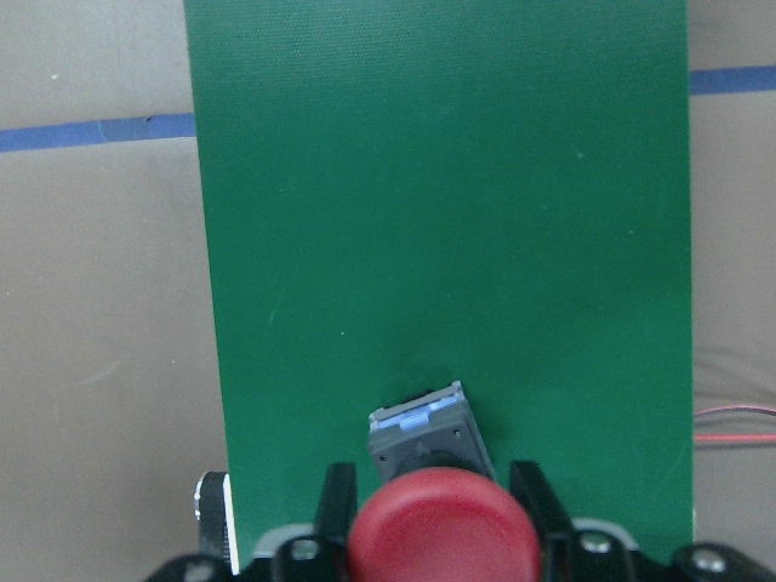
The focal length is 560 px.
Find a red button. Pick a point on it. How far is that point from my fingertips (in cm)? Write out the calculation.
Where the fingertips would meet: at (431, 494), depth ~ 16.0 cm
Red button: at (445, 524), depth ~ 13.6 cm
Ahead = object depth - fingertip depth = 13.6 - 16.0 = -2.4 cm
Right of the fingertips ~ 0.2 cm
Down from the fingertips ~ -0.1 cm
Total distance = sqrt(ahead**2 + right**2 + down**2) = sqrt((-2.4)**2 + 0.2**2 + (-0.1)**2) = 2.4 cm
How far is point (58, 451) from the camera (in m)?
0.273
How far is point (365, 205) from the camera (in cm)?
17.5
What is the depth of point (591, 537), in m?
0.114
